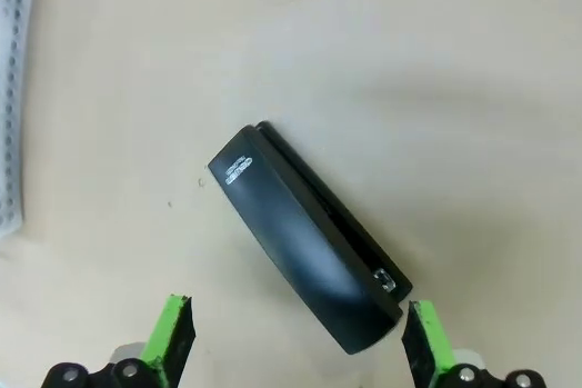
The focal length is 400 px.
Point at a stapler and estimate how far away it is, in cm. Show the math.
Location: (309, 241)
Edges: (229, 142), (390, 331)
Size in the image = √((390 - 229)² + (331 - 142)²) = 248 px
Physical size ≈ 10.9 cm
Depth = focal length · physical size / size in the image = 400 · 10.9 / 248 = 17.6 cm
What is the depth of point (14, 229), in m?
0.274
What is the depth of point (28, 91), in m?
0.258
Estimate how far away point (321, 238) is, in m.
0.161
